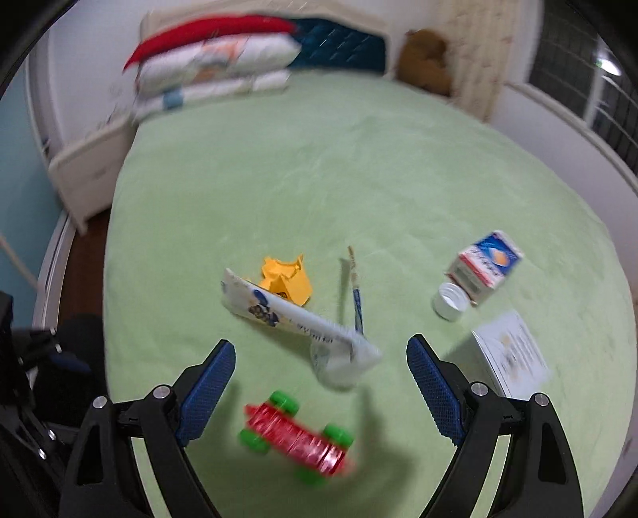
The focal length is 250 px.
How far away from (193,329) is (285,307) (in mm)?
81

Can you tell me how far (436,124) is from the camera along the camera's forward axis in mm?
619

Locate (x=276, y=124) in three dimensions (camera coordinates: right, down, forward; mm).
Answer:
(-92, -318, 433)

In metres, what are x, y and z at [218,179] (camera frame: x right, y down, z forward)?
(-0.129, -0.123, 0.276)

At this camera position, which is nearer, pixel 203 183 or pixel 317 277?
pixel 317 277

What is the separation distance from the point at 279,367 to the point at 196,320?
7.1 cm

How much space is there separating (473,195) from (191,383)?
1.423 feet

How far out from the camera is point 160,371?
0.135 meters

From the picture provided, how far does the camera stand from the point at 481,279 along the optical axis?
7.01 inches

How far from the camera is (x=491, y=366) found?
100 millimetres

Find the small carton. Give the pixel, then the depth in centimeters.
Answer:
(484, 262), 18.7 centimeters

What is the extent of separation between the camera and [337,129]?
0.438 m

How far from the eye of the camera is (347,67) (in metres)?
1.165

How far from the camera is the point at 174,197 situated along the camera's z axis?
24.8 centimetres

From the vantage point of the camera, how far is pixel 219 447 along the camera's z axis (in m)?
0.112

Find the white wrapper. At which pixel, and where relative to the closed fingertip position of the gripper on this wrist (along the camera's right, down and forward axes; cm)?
(295,319), offset (-1.4, -1.4, 0.1)

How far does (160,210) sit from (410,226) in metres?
0.289

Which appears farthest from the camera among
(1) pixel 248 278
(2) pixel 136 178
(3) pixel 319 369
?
(2) pixel 136 178

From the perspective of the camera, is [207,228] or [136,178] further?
[136,178]
